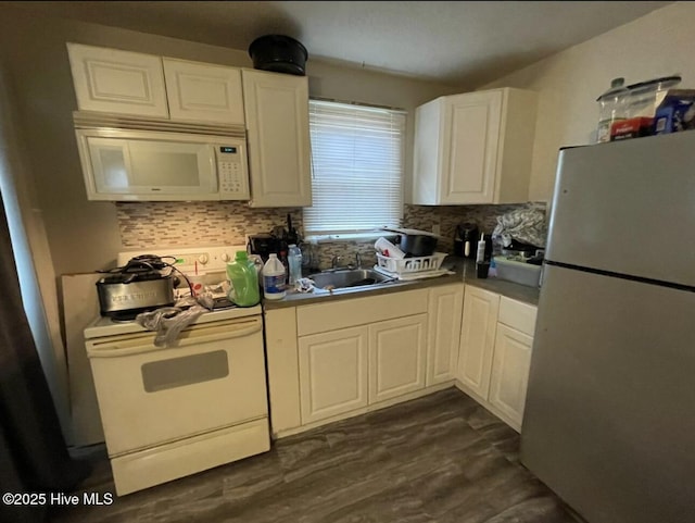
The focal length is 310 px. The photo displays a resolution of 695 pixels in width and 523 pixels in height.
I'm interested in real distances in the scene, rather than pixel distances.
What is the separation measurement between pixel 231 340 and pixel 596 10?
1.60 meters

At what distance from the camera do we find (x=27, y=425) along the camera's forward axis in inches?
49.3

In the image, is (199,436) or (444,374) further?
(444,374)

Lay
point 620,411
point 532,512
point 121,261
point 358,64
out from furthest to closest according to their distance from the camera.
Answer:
point 358,64, point 121,261, point 532,512, point 620,411

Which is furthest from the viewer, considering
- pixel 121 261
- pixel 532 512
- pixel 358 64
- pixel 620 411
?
pixel 358 64

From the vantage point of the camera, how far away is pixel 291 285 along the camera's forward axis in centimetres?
180

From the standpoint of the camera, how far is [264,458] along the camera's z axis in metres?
1.63

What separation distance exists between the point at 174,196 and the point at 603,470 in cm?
217

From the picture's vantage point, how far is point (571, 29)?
3.63 feet

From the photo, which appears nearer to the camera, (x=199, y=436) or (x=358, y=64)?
(x=199, y=436)

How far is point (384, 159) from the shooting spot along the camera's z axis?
2.32 meters

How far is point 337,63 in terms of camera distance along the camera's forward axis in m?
1.96

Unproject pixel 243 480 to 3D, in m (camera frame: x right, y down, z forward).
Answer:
(-0.51, 1.08, 1.51)

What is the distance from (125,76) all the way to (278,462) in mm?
1988

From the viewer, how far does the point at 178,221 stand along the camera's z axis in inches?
70.4

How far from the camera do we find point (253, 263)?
1.59m

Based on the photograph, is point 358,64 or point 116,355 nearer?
point 116,355

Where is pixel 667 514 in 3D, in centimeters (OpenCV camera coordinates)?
(106, 84, 101)

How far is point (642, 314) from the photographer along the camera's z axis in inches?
40.4

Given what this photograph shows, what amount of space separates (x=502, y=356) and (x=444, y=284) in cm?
51

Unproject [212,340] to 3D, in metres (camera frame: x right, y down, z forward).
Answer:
(-0.63, 0.37, 1.42)

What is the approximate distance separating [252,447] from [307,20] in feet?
6.02

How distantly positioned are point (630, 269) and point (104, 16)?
94.6 inches
